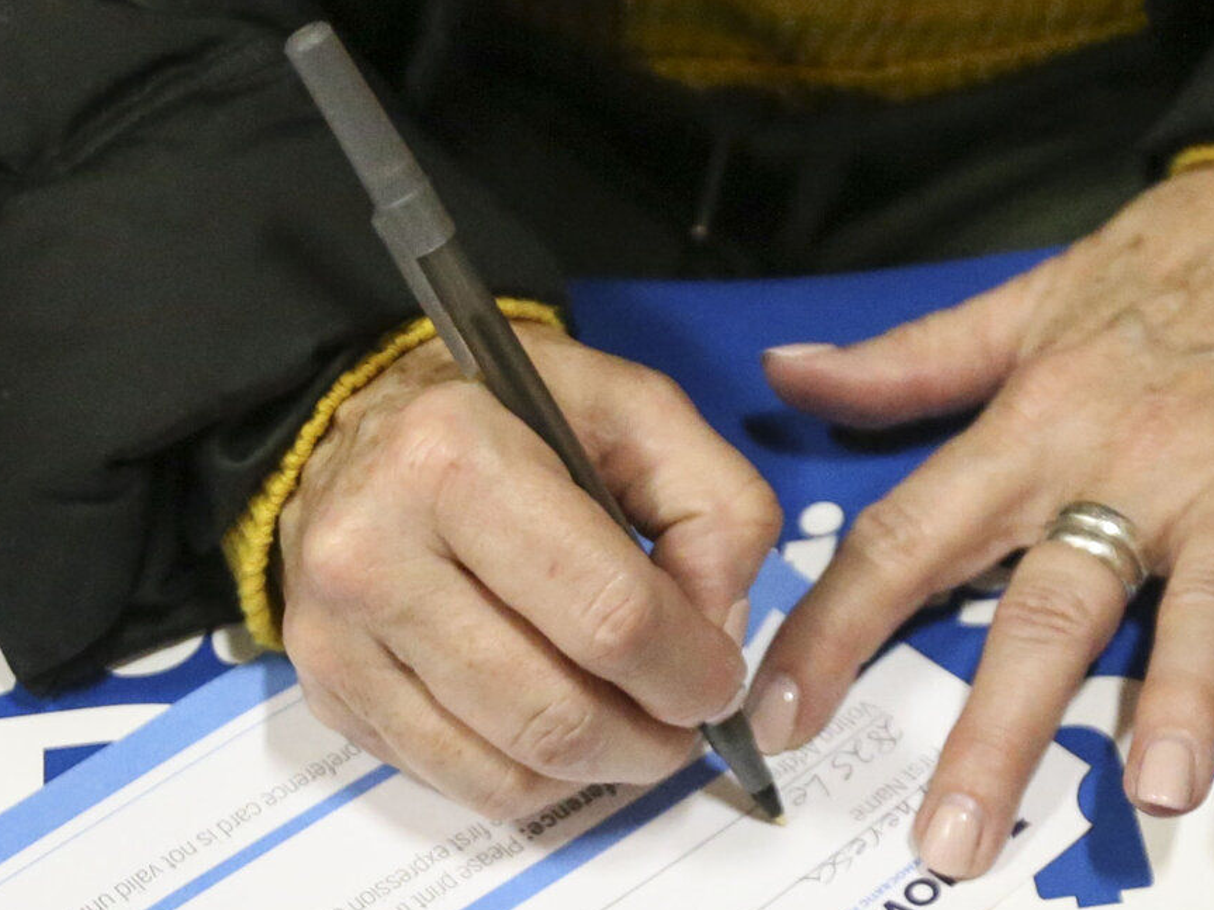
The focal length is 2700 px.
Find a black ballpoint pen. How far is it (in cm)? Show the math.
Location: (474, 314)
Endpoints: (298, 33), (777, 820)
Apparent size = √((777 - 298)² + (820 - 33)²) = 921 px
Physical size ≈ 13.6 cm
Depth = focal length · physical size / apparent size = 2700 · 13.6 / 921 = 39.9 cm
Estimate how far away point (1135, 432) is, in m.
0.470
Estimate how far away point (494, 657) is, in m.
0.415
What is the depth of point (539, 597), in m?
0.408
